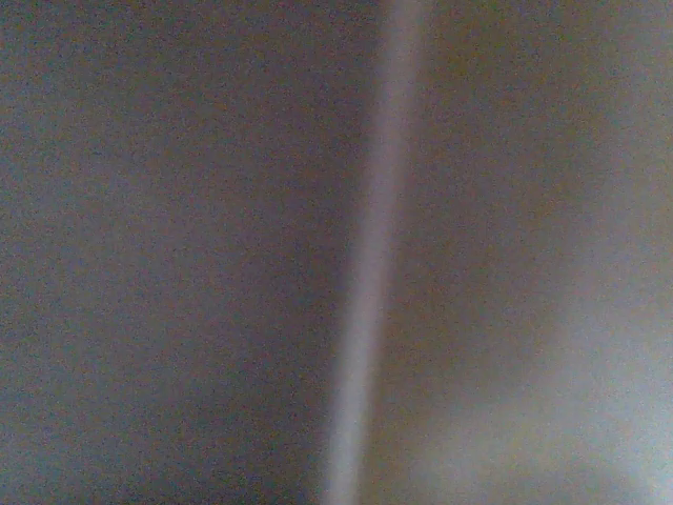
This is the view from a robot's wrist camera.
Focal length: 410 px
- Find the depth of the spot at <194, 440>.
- 0.068 m
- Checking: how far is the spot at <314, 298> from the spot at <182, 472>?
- 0.037 m
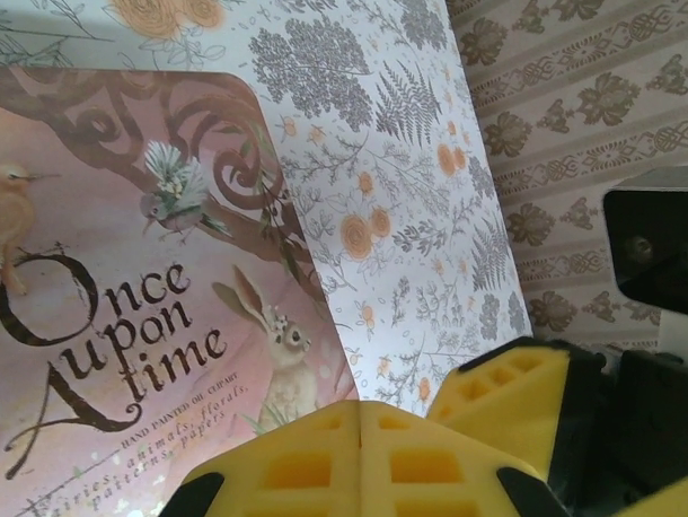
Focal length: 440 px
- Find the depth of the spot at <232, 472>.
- 0.064 m
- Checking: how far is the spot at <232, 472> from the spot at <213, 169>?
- 0.139 m
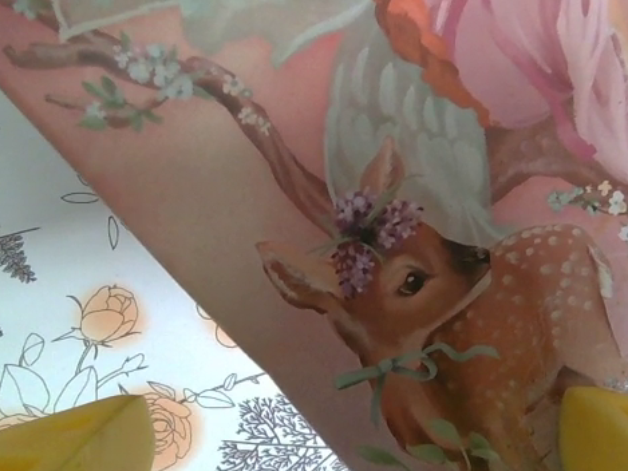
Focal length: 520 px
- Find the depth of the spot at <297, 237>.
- 0.096 m
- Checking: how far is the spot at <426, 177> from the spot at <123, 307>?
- 0.114 m
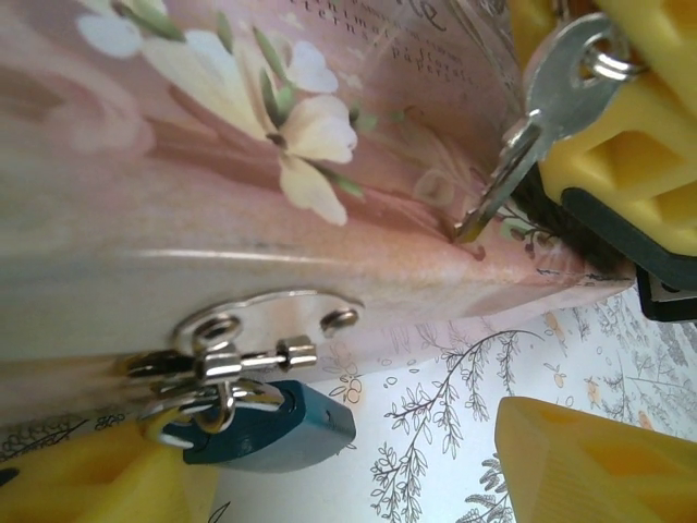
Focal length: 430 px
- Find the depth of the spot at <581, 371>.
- 0.262 m
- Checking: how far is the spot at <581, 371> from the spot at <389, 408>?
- 0.170 m
